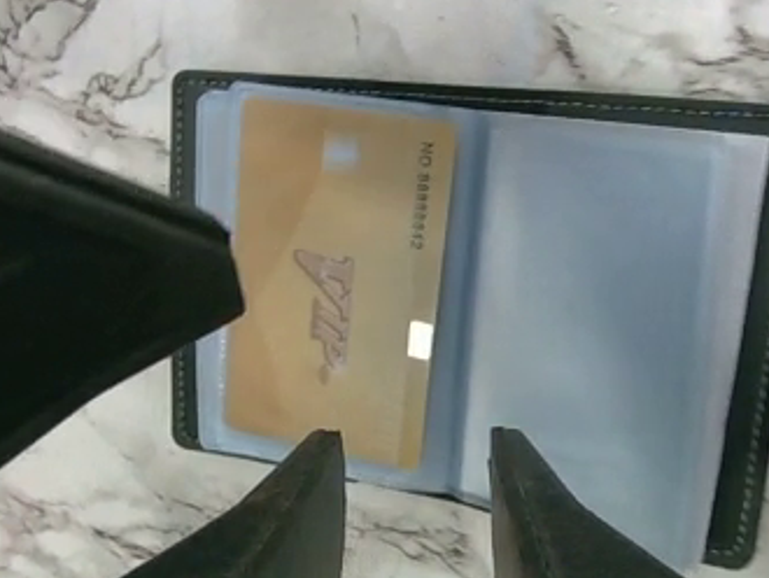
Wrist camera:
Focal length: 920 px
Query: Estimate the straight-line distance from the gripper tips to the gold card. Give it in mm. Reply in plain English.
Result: The gold card sits 89 mm from the gripper's fingertips.
